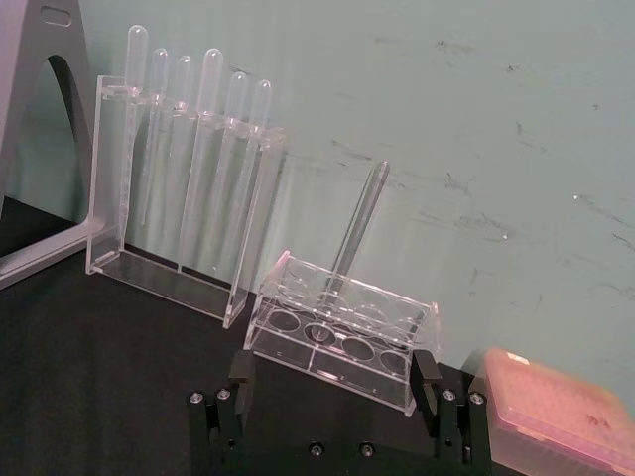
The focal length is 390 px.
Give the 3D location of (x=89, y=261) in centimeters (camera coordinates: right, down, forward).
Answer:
(-21.7, 2.2, 37.3)

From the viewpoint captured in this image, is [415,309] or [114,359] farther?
[415,309]

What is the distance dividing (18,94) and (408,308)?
0.373m

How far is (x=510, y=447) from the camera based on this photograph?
29.6cm

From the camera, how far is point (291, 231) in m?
0.397

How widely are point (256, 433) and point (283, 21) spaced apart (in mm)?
328

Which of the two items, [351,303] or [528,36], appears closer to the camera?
[528,36]

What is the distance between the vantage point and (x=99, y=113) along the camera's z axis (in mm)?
320

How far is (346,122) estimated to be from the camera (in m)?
0.347

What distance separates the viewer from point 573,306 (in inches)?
13.98

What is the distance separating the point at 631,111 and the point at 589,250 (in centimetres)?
11.4

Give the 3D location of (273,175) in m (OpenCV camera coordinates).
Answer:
(-0.038, -0.058, 0.361)

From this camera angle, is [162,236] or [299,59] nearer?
[299,59]

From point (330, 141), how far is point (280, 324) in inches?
7.04

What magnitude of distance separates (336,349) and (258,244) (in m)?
0.130

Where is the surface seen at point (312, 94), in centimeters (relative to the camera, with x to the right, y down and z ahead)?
(-0.3, -12.7, 34.6)

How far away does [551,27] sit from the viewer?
28.8 centimetres

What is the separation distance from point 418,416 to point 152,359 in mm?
224

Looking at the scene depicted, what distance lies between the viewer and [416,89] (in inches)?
12.77

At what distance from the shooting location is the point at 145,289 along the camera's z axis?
378mm

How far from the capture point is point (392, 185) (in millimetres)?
356
